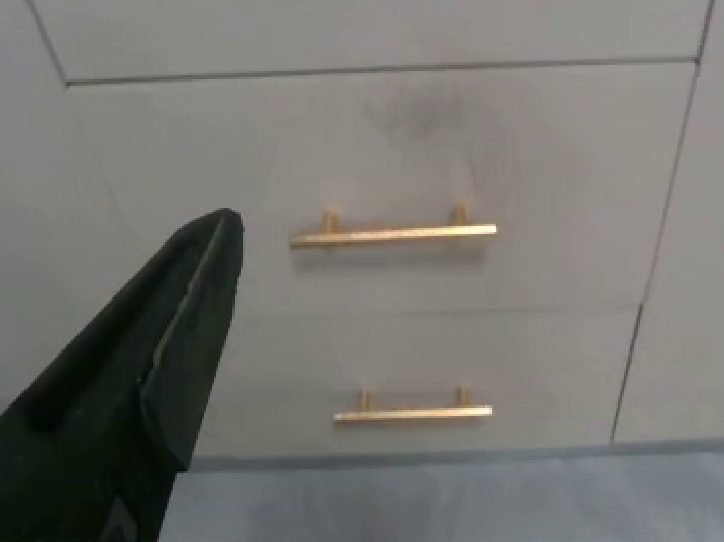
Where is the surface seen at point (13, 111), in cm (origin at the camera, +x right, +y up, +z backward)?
(-21.0, 9.8, -43.0)

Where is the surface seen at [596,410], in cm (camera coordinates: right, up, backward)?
(24.3, -14.5, -66.6)

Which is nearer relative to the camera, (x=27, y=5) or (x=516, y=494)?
(x=27, y=5)

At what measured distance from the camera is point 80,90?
415 millimetres

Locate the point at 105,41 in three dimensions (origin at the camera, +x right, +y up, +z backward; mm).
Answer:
(-143, 130, -390)

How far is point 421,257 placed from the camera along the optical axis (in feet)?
1.661

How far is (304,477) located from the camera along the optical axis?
0.790 metres

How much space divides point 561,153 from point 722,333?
0.272 metres

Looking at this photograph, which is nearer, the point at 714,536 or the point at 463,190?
the point at 463,190

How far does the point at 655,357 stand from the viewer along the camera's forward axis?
1.945 ft

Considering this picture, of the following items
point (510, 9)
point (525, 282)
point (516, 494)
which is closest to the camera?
point (510, 9)

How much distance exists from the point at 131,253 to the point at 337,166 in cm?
18.0

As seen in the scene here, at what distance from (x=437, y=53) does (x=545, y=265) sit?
0.666 feet

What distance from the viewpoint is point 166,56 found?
394 mm

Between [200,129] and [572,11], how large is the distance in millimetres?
236

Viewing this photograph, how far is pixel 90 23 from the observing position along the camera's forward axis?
0.382m

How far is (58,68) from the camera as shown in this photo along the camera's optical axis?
0.407 m

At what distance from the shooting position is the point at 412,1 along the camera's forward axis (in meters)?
0.358

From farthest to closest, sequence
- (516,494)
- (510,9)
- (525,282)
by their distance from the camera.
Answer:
(516,494), (525,282), (510,9)

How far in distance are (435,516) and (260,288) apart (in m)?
0.355

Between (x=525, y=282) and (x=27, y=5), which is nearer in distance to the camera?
(x=27, y=5)

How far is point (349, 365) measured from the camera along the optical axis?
2.019ft

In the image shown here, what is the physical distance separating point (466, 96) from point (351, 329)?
0.810ft
